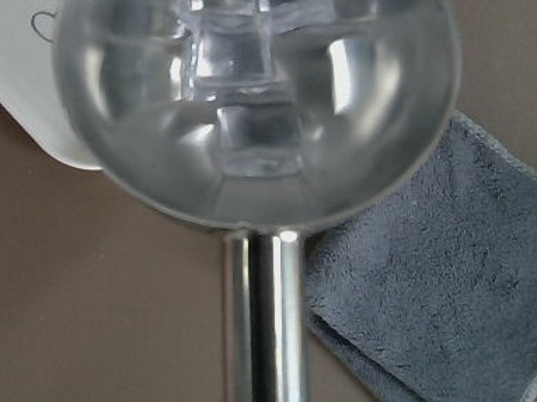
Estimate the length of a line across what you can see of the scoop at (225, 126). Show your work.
Actual span ≈ 9.0 cm
Edge pixels: (72, 126), (446, 126)
Apparent span = 446 - 72 = 374 px
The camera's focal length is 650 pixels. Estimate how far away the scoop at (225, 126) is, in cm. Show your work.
Depth = focal length * actual span / apparent span = 650 * 9.0 / 374 = 15.6 cm
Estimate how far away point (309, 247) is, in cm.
30.7
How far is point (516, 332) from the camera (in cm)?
30.4
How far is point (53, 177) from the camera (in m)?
0.31
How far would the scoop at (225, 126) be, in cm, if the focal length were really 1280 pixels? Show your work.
Depth = focal length * actual span / apparent span = 1280 * 9.0 / 374 = 30.8 cm
